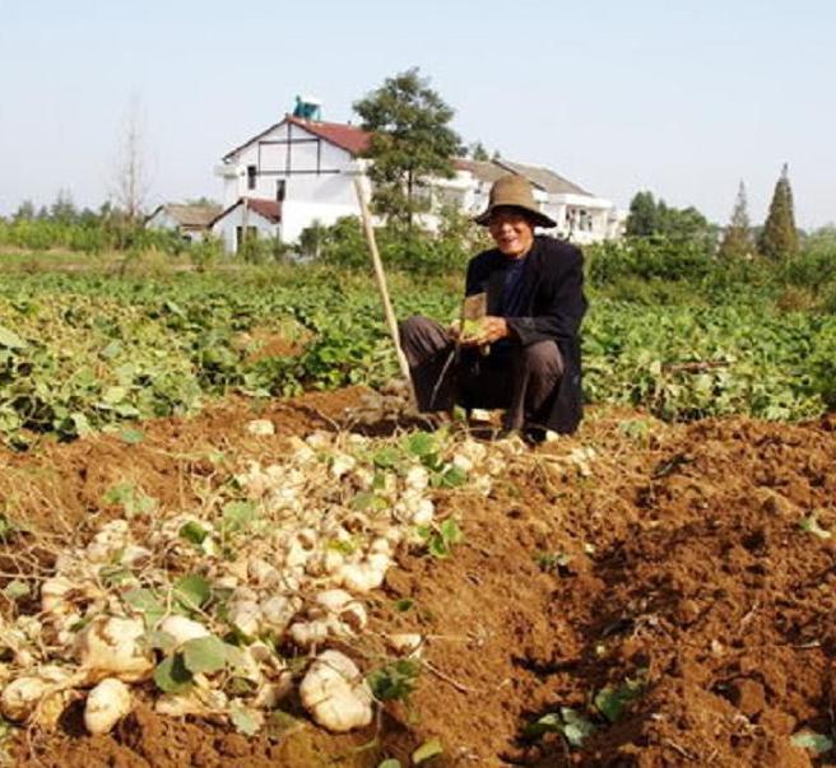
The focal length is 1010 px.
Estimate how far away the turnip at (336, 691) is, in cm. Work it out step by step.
Edge pixels: (335, 650), (335, 732)
Real size ~ 20.3 cm
Size in pixels = 732 - 650 = 82 px
Distance = focal length * real size / size in pixels = 1010 * 20.3 / 82 = 250.0 cm
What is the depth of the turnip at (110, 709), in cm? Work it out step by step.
Edge pixels: (108, 677), (107, 732)
Real size ~ 13.1 cm
Size in pixels = sqrt((108 - 107)**2 + (732 - 677)**2) = 55 px
Distance = focal length * real size / size in pixels = 1010 * 13.1 / 55 = 240.6 cm
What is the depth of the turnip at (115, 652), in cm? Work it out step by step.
Edge pixels: (77, 654), (152, 654)
Real size ~ 18.0 cm
Size in pixels = 152 - 77 = 75 px
Distance = focal length * real size / size in pixels = 1010 * 18.0 / 75 = 242.4 cm
